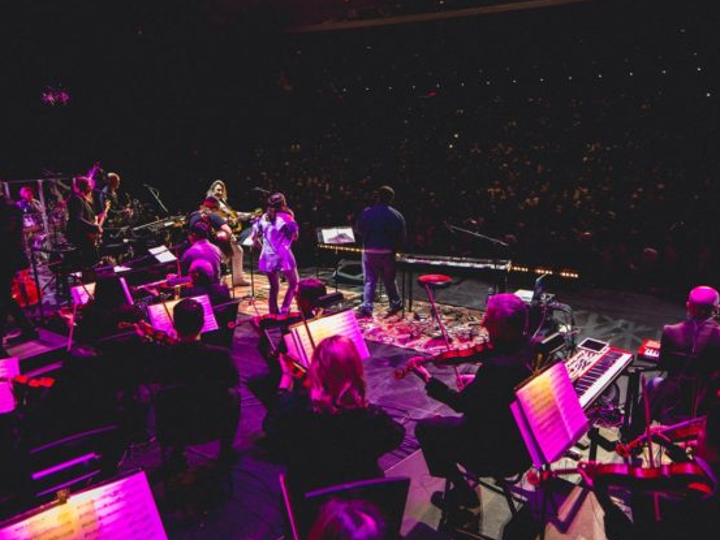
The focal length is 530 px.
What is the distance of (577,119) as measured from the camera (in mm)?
9929

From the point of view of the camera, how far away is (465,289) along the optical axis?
9341 mm

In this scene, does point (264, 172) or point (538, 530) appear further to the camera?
point (264, 172)

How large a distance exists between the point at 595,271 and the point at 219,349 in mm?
8217

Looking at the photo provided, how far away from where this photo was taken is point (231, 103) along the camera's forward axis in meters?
13.8

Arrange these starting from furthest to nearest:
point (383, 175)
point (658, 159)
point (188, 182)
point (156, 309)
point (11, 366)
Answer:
point (188, 182) → point (383, 175) → point (658, 159) → point (156, 309) → point (11, 366)

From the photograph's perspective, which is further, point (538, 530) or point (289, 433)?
point (538, 530)

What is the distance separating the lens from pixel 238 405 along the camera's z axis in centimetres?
389

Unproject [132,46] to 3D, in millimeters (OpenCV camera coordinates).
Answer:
(-5023, -4934, 11533)

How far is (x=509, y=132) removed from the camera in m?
10.6

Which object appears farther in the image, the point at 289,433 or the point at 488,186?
the point at 488,186

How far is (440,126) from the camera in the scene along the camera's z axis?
1134 centimetres

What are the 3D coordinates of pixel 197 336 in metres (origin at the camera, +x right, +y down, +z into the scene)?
(-1.15, 0.47, 3.70)

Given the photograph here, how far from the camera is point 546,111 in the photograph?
401 inches

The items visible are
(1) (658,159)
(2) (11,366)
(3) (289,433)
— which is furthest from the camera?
(1) (658,159)

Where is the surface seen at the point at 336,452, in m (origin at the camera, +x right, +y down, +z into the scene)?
(-0.12, 0.89, 2.60)

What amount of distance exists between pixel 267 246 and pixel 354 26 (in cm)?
631

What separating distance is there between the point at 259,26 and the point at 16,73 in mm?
5691

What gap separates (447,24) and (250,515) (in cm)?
1017

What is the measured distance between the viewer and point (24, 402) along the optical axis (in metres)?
3.53

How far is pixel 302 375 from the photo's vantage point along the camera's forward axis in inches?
143

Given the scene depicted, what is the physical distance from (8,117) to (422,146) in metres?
10.6

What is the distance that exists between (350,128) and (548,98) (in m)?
4.34
